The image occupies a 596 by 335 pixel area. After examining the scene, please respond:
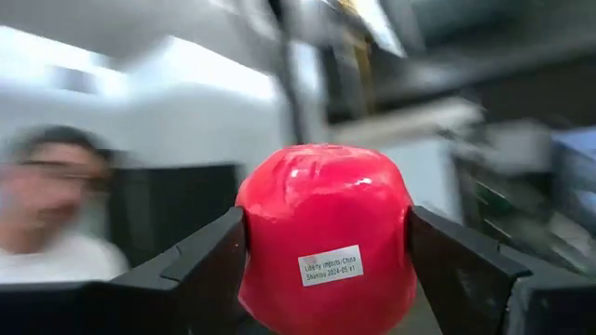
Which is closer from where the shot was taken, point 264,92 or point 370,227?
point 370,227

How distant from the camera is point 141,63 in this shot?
5.912ft

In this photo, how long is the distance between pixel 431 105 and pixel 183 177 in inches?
85.97

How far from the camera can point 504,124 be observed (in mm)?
2241

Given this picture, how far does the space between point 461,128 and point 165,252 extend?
2.674 meters

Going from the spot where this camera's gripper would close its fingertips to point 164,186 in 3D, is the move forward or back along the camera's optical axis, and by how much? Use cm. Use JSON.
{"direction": "forward", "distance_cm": 84.7}

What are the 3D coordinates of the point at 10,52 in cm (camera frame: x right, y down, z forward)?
(-143.0, -57.3, 148.1)

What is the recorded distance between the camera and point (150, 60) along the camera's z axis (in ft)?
5.983

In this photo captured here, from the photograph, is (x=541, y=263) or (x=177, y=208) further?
(x=177, y=208)

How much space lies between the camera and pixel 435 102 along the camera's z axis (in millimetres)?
2508

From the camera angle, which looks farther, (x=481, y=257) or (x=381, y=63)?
(x=381, y=63)

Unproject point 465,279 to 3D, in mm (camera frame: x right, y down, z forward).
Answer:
(40, 27, 74)

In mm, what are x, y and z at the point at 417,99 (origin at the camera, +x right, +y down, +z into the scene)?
(991, -590, 2558)

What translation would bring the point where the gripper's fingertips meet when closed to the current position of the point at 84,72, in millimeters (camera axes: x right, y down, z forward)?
(-1205, -552, 1544)

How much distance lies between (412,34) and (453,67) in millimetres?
430

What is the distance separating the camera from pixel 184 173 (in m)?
1.026

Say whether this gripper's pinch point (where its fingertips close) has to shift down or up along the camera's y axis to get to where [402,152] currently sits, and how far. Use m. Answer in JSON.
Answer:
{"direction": "up", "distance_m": 0.154}

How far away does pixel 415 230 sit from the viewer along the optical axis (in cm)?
9.7

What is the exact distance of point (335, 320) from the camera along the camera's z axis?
9.6 cm

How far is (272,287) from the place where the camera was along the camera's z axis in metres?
0.098

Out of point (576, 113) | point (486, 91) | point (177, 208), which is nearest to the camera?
point (177, 208)

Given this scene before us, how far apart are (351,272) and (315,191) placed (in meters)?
0.028

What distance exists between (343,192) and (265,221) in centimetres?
2.7

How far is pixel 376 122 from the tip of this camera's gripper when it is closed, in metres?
2.706

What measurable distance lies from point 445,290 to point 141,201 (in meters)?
0.973

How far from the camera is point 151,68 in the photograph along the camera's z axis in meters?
1.824

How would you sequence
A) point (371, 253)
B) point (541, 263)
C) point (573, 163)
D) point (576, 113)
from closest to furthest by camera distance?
1. point (541, 263)
2. point (371, 253)
3. point (573, 163)
4. point (576, 113)
